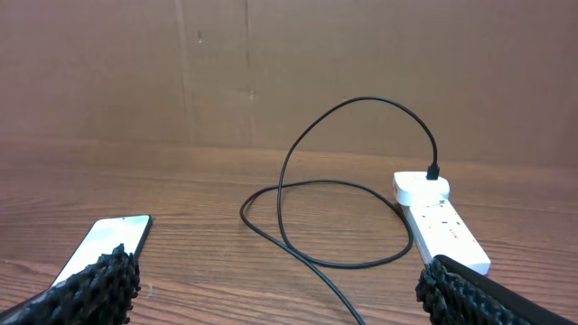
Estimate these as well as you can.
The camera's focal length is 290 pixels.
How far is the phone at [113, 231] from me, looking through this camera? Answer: 38.1 cm.
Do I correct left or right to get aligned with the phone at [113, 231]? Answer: Left.
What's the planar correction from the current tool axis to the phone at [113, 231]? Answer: Left by 22.8 cm; down by 17.1 cm.
